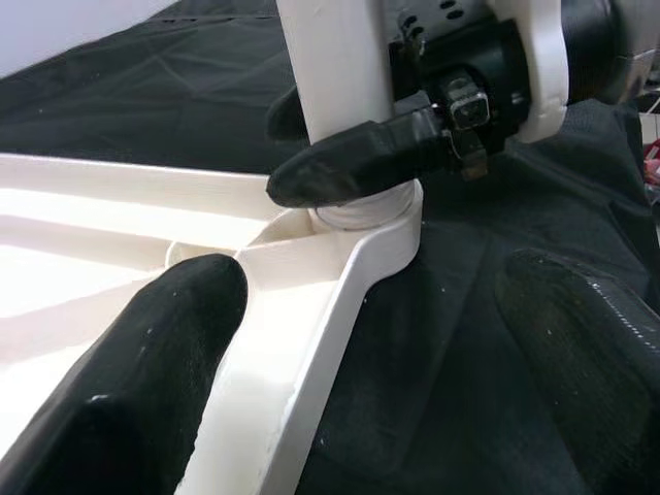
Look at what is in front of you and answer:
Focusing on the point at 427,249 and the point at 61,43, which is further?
the point at 61,43

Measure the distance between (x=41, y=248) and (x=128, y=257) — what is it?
0.218ft

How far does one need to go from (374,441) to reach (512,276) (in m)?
0.090

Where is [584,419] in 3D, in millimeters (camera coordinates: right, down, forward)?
(41, 29, 69)

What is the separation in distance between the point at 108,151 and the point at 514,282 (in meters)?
0.312

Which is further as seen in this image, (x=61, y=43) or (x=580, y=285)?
(x=61, y=43)

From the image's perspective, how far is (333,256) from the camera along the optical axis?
0.181 m

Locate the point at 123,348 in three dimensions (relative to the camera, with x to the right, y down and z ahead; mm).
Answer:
(-30, 15, 61)

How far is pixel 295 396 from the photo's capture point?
131 millimetres

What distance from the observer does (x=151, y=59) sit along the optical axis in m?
0.445

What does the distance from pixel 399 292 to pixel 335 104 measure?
0.297 ft

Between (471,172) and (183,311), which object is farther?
(471,172)

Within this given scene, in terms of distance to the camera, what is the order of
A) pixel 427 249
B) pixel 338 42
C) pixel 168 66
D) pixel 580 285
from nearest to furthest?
1. pixel 580 285
2. pixel 338 42
3. pixel 427 249
4. pixel 168 66

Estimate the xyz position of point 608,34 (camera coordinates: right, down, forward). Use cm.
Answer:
(9.2, -7.1, 14.0)

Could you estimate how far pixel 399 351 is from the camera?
17.6 centimetres

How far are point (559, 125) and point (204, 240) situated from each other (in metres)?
0.160

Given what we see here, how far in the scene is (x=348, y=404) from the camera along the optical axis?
162 mm

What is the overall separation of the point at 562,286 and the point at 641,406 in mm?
22

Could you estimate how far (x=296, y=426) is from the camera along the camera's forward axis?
13.2cm

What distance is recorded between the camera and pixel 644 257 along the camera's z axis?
0.617ft

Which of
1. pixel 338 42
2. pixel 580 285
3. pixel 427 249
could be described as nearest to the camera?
pixel 580 285

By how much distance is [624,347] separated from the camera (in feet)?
0.198

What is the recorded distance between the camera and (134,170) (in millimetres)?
226
